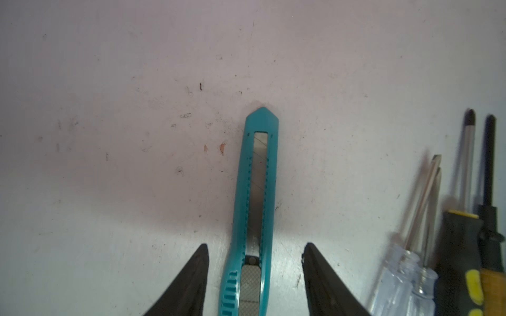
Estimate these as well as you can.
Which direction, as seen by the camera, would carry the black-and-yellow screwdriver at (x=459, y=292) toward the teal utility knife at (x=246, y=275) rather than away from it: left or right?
left
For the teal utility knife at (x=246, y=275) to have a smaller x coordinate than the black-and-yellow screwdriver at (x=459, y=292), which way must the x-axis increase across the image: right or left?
right
